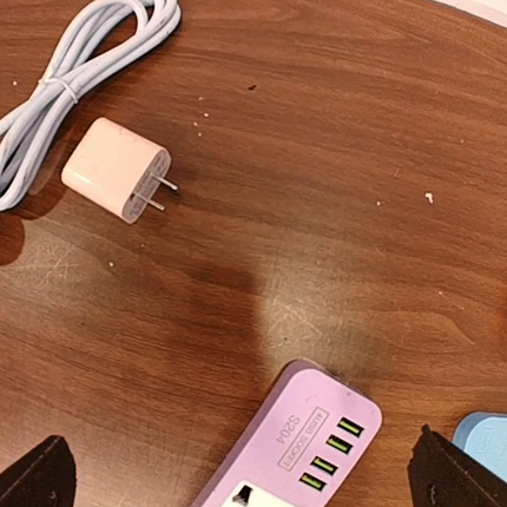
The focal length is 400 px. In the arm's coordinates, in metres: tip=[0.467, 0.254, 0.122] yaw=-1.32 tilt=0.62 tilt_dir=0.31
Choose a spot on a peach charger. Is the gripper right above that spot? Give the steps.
Peach charger: pixel (118, 168)
Spot straight below the gripper: (253, 399)
Offset right in the picture ≈ -0.063 m
Offset up in the picture ≈ 0.115 m
Picture right, in the arm's axes = (cos(yaw), sin(yaw)) = (cos(-1.32), sin(-1.32)) = (0.248, -0.969)
Picture up, in the arm's axes = (-sin(yaw), cos(yaw)) = (0.969, 0.248)
Move = offset right * picture right + offset up * picture up = -0.063 * (0.248, -0.969) + 0.115 * (0.969, 0.248) = (0.096, 0.090) m
New position = tip + move = (0.467, 0.254) + (0.096, 0.090) = (0.563, 0.344) m
Distance to move = sqrt(0.096^2 + 0.090^2) = 0.132 m
Lined up (within 0.02 m)? 0.132 >= 0.02, so no
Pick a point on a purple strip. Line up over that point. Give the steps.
Purple strip: pixel (292, 459)
Spot straight below the gripper: (253, 399)
Offset right in the picture ≈ 0.018 m
Offset up in the picture ≈ -0.024 m
Picture right, in the arm's axes = (cos(yaw), sin(yaw)) = (cos(-1.32), sin(-1.32)) = (0.248, -0.969)
Picture up, in the arm's axes = (-sin(yaw), cos(yaw)) = (0.969, 0.248)
Move = offset right * picture right + offset up * picture up = 0.018 * (0.248, -0.969) + (-0.024) * (0.969, 0.248) = (-0.019, -0.023) m
New position = tip + move = (0.467, 0.254) + (-0.019, -0.023) = (0.448, 0.231) m
Distance to move = sqrt((-0.019)^2 + (-0.023)^2) = 0.030 m
Already lined up (within 0.02 m)? 0.030 >= 0.02, so no
